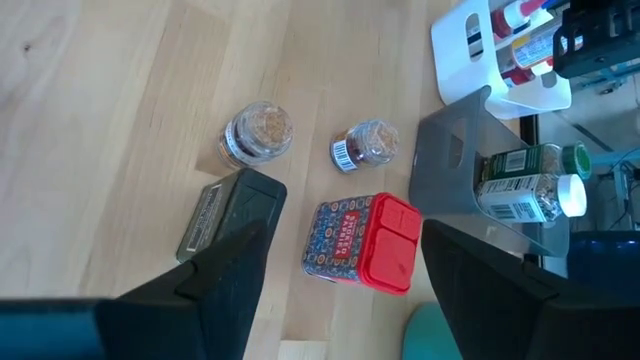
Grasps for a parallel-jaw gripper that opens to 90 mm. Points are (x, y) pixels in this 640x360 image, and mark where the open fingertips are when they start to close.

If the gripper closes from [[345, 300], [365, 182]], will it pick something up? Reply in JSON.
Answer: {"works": true}

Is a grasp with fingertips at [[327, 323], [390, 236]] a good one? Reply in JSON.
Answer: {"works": false, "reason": "finger_hits_object"}

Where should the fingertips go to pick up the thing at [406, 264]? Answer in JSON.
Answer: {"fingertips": [[361, 303], [362, 184]]}

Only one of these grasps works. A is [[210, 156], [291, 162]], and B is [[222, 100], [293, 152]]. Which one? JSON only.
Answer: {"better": "B", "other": "blocked"}

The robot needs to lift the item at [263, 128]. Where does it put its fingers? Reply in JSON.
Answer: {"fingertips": [[192, 127], [302, 148]]}

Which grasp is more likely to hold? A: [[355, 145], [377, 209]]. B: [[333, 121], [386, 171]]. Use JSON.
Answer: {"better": "B", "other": "finger_hits_object"}

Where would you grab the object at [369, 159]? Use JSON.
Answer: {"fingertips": [[349, 115], [371, 179]]}

